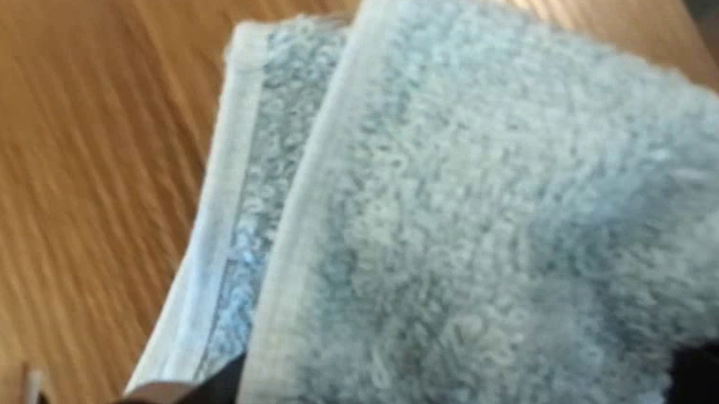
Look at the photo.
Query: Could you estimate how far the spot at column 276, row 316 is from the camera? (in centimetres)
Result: 12.1 cm
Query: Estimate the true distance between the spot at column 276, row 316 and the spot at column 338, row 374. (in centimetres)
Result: 1.5 cm
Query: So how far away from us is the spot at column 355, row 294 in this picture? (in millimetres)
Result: 125 mm
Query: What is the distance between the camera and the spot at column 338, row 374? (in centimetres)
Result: 12.2 cm
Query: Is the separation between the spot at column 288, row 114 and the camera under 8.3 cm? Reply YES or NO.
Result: NO
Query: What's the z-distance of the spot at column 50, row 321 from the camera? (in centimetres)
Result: 15.1 cm
